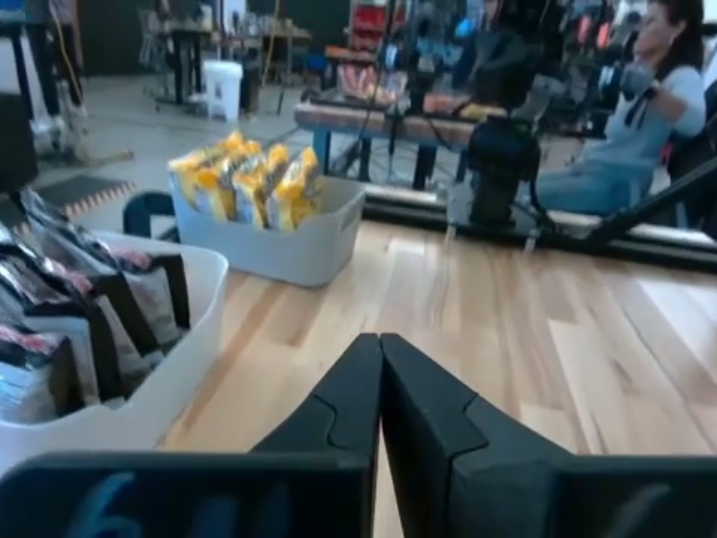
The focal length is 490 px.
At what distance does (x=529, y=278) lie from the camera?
58.4 centimetres

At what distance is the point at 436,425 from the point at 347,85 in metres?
2.099

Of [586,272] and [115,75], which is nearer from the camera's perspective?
[586,272]

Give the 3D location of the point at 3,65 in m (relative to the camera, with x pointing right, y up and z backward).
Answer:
(-2.639, 1.517, -3.471)

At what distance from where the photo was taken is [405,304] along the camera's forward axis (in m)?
0.500

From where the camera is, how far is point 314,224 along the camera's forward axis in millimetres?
475

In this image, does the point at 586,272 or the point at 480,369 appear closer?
the point at 480,369

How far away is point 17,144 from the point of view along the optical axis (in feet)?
9.959

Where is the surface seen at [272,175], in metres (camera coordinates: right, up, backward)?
(-0.094, 0.102, -0.525)

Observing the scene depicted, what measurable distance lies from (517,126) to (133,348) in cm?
53.1

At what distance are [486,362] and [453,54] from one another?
304mm

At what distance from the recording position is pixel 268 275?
512mm

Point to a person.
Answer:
(650, 90)

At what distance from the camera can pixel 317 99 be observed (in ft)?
6.144

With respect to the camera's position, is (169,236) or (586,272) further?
(586,272)

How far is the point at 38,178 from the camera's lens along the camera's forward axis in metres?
3.288

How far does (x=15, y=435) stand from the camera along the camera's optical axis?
0.200 meters

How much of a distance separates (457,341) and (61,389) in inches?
12.81
